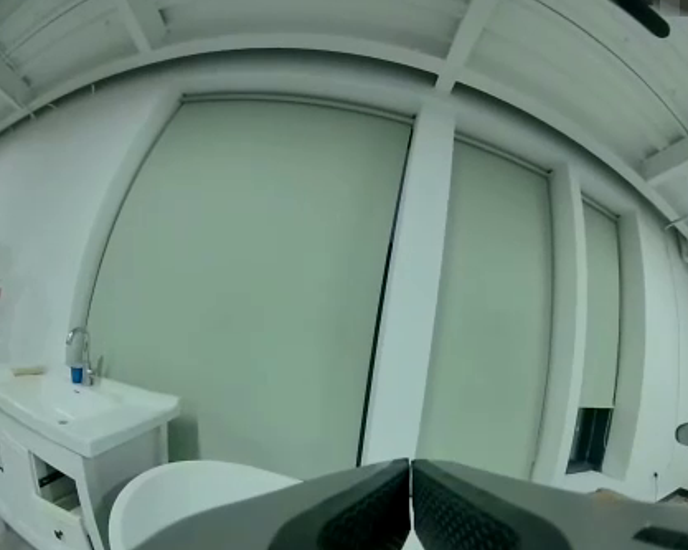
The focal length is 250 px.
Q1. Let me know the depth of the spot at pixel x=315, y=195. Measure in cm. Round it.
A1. 138 centimeters

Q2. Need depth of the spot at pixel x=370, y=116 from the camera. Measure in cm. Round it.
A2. 155 centimeters

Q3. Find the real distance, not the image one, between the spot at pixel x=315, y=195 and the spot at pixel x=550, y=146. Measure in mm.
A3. 1628 millimeters

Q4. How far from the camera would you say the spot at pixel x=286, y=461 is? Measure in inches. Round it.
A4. 40 inches

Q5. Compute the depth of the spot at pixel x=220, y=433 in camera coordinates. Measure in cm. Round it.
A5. 104 centimeters

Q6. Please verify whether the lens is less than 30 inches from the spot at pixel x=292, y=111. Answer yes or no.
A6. No

